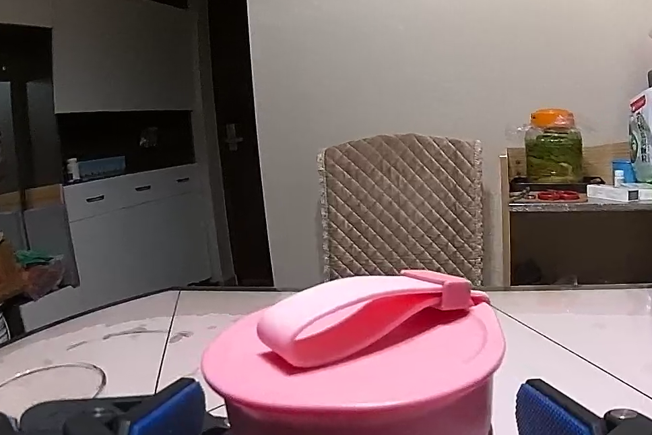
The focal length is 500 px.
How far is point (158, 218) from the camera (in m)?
2.810
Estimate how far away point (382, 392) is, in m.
0.118
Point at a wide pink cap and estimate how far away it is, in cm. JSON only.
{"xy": [357, 392], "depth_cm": 11.8}
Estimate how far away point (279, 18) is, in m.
1.427
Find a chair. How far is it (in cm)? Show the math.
Pixel: (401, 210)
Opposite edges: (320, 209), (483, 211)
Size in the image = sqrt((483 - 320)^2 + (211 - 209)^2) = 163 px
Real size: about 43.0 cm
Depth = focal length * real size / size in the image = 500 * 43.0 / 163 = 131.9 cm
